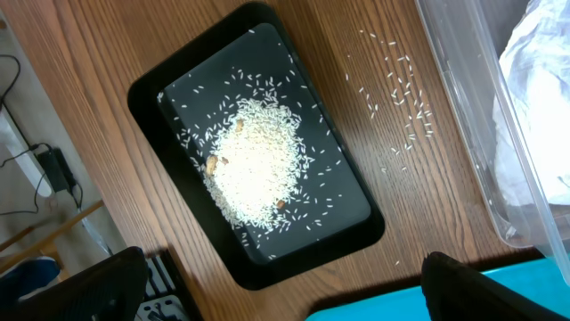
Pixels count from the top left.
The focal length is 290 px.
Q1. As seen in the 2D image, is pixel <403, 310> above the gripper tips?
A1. No.

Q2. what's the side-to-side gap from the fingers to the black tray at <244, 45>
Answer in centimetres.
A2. 4.5 centimetres left to line up with the black tray at <244, 45>.

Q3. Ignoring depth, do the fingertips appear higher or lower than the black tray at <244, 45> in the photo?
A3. The fingertips are lower in the photo.

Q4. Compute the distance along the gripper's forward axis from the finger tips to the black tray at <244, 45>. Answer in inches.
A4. Looks like 10.5 inches.

